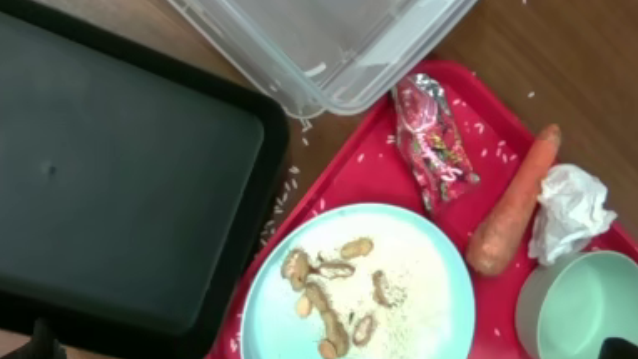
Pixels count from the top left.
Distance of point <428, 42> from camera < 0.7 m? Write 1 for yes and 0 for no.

1

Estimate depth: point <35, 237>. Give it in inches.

13.9 in

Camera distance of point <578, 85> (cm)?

46.5 cm

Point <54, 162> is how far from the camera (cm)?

35.2 cm

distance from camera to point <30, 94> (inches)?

13.6 in

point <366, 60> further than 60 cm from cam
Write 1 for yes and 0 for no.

0

